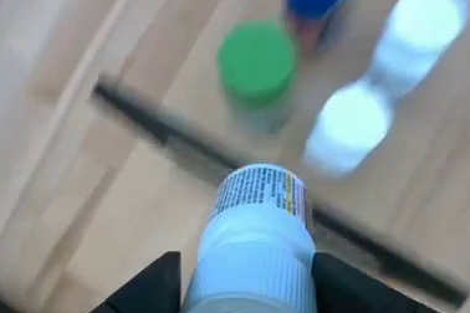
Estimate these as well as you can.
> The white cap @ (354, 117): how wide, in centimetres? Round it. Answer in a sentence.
The physical width of the white cap @ (354, 117) comes out to 4 cm.
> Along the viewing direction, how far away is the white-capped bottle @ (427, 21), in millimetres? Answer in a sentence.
The white-capped bottle @ (427, 21) has a depth from the camera of 231 mm.
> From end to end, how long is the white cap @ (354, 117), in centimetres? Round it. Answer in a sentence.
Tip to tip, the white cap @ (354, 117) measures about 6 cm.
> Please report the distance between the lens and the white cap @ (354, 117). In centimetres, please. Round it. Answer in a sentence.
From the viewpoint of this photo, the white cap @ (354, 117) is 23 cm away.
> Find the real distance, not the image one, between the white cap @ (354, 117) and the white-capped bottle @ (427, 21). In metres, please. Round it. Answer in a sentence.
The Euclidean distance from the white cap @ (354, 117) to the white-capped bottle @ (427, 21) measures 0.07 m.
